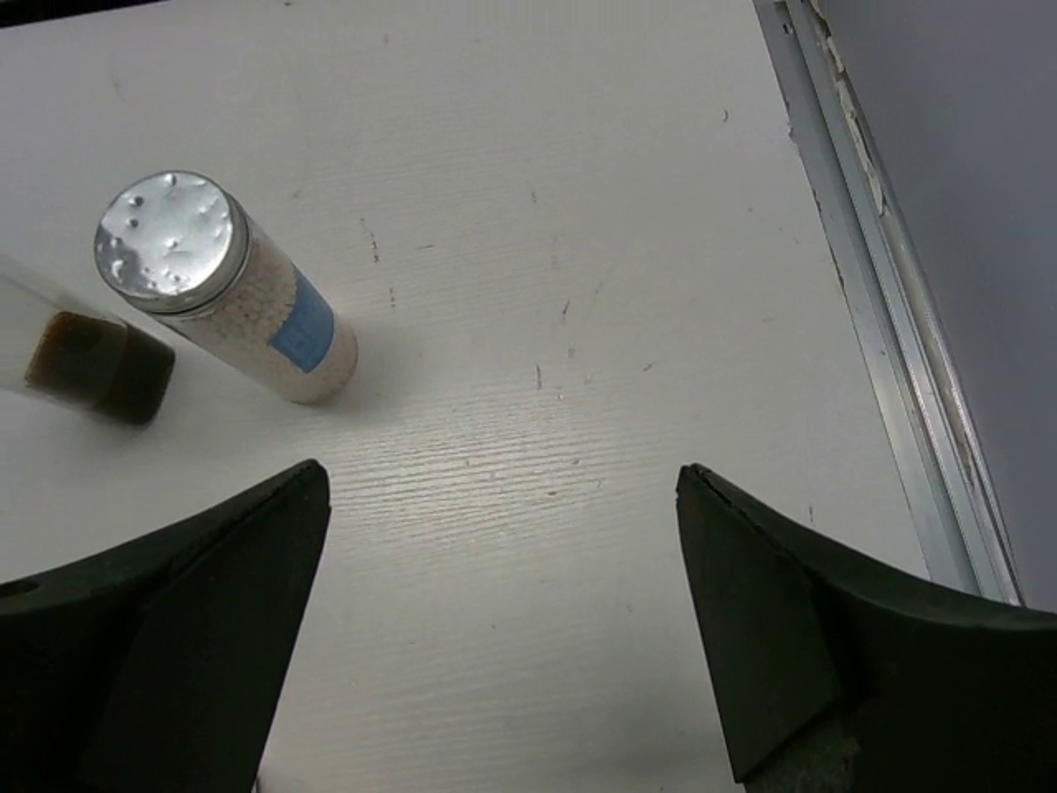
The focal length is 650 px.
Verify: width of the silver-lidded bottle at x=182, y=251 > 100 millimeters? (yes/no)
No

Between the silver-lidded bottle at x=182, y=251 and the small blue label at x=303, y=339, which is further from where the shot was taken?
The small blue label.

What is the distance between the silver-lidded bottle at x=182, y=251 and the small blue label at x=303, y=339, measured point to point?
I get 79 millimeters.

